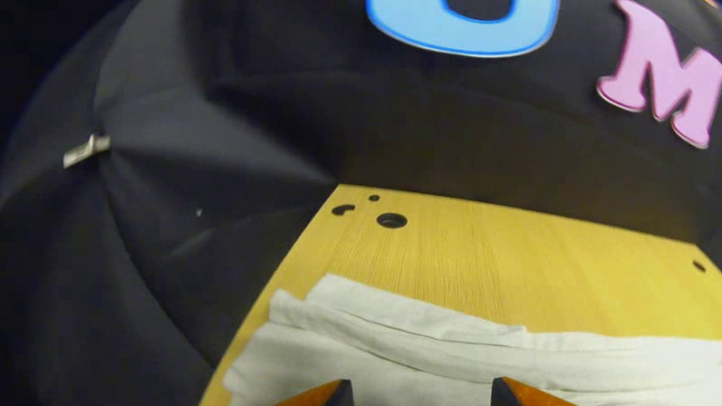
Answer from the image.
Tell me if the wooden table located at column 529, row 254 is farther away than the surface at column 524, row 175.
(A) No (B) Yes
(A)
Tell me if the surface at column 395, row 404 is farther away than the surface at column 641, row 238.
(A) Yes (B) No
(B)
Tell me if the surface at column 411, row 67 is farther away than the surface at column 340, row 298.
(A) No (B) Yes
(B)
Tell me if the surface at column 304, row 45 is farther away than the surface at column 286, row 390.
(A) Yes (B) No
(A)
What is the distance between the wooden table located at column 529, row 254 and the surface at column 340, row 298, measured point to point?
(A) 3.6 cm (B) 16.0 cm (C) 33.8 cm (D) 7.5 cm
(C)
Taking depth into account, what's the distance between the surface at column 641, row 238 and the surface at column 411, row 67?
(A) 76.4 cm (B) 165.2 cm (C) 35.3 cm (D) 16.3 cm
(A)
Can you estimate how far the surface at column 286, row 390 is from the surface at column 395, row 404?
(A) 14.4 cm (B) 4.7 cm (C) 9.9 cm (D) 6.8 cm
(C)
